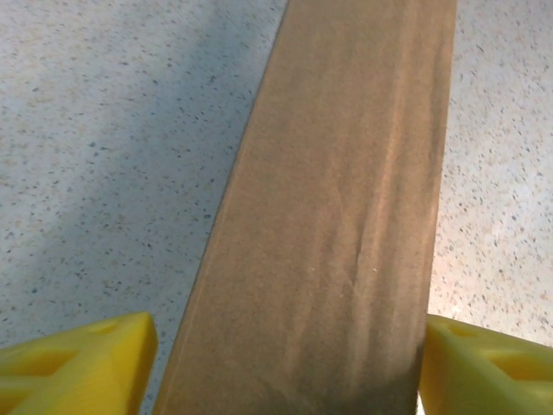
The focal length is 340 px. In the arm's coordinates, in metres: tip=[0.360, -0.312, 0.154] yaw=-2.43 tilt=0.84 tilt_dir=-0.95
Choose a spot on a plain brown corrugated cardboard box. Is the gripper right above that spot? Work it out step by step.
Plain brown corrugated cardboard box: pixel (304, 320)
Where the gripper would land: (281, 330)
Offset right in the picture ≈ 0.004 m
Offset up in the picture ≈ 0.002 m
Picture right, in the arm's axes = (cos(yaw), sin(yaw)) = (cos(-2.43), sin(-2.43)) = (-0.757, -0.653)
Picture up, in the arm's axes = (-sin(yaw), cos(yaw)) = (0.653, -0.757)
Move = offset right × picture right + offset up × picture up = 0.004 × (-0.757, -0.653) + 0.002 × (0.653, -0.757) = (-0.002, -0.004) m
New position = tip + move = (0.360, -0.312) + (-0.002, -0.004) = (0.358, -0.316) m
Length of the move = √((-0.002)² + (-0.004)²) = 0.004 m
Lined up (within 0.02 m)? 0.004 < 0.02, so yes
